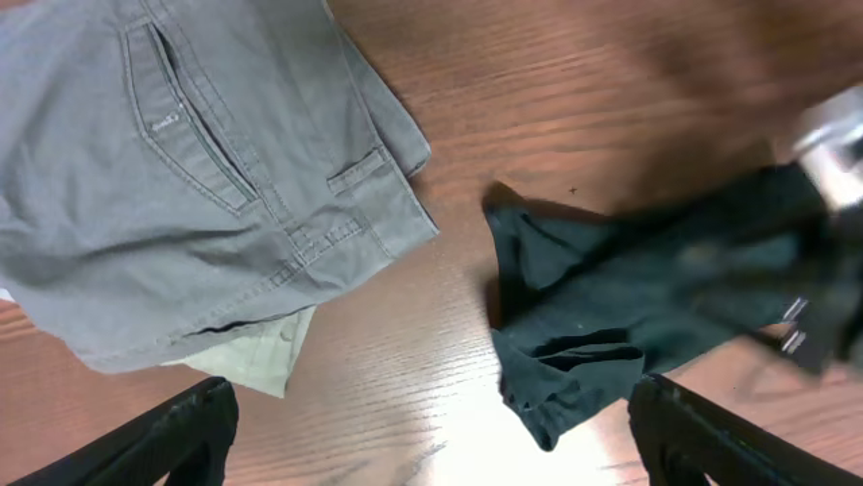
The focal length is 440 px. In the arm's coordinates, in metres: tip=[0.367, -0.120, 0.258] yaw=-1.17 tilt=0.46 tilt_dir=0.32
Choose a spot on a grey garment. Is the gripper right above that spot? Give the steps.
Grey garment: pixel (213, 143)
Spot straight below the gripper: (421, 286)
Offset right in the picture: about -0.124 m
Offset up in the picture: about 0.093 m
Picture right, in the arm's axes = (cos(yaw), sin(yaw)) = (cos(-1.17), sin(-1.17)) = (0.390, -0.921)
Picture up, in the arm's axes = (-sin(yaw), cos(yaw)) = (0.921, 0.390)
Move = offset right * picture right + offset up * picture up = -0.124 * (0.390, -0.921) + 0.093 * (0.921, 0.390) = (0.037, 0.150) m
Goal = tip + move = (0.367, -0.120) + (0.037, 0.150) = (0.404, 0.030) m
Distance to move = sqrt(0.037^2 + 0.150^2) = 0.154 m
Lined up (within 0.02 m)? 0.154 >= 0.02, so no
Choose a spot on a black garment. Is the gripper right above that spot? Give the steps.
Black garment: pixel (607, 323)
Spot straight below the gripper: (421, 286)
Offset right in the picture: about 0.136 m
Offset up in the picture: about -0.022 m
Picture right, in the arm's axes = (cos(yaw), sin(yaw)) = (cos(-1.17), sin(-1.17)) = (0.390, -0.921)
Picture up, in the arm's axes = (-sin(yaw), cos(yaw)) = (0.921, 0.390)
Move = offset right * picture right + offset up * picture up = 0.136 * (0.390, -0.921) + (-0.022) * (0.921, 0.390) = (0.033, -0.134) m
Goal = tip + move = (0.367, -0.120) + (0.033, -0.134) = (0.400, -0.254) m
Distance to move = sqrt(0.033^2 + (-0.134)^2) = 0.138 m
Lined up (within 0.02 m)? 0.138 >= 0.02, so no
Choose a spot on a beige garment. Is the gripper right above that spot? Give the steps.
Beige garment: pixel (252, 359)
Spot straight below the gripper: (421, 286)
Offset right in the picture: about -0.127 m
Offset up in the picture: about -0.053 m
Picture right, in the arm's axes = (cos(yaw), sin(yaw)) = (cos(-1.17), sin(-1.17)) = (0.390, -0.921)
Picture up, in the arm's axes = (-sin(yaw), cos(yaw)) = (0.921, 0.390)
Move = offset right * picture right + offset up * picture up = -0.127 * (0.390, -0.921) + (-0.053) * (0.921, 0.390) = (-0.098, 0.096) m
Goal = tip + move = (0.367, -0.120) + (-0.098, 0.096) = (0.269, -0.024) m
Distance to move = sqrt((-0.098)^2 + 0.096^2) = 0.137 m
Lined up (within 0.02 m)? 0.137 >= 0.02, so no
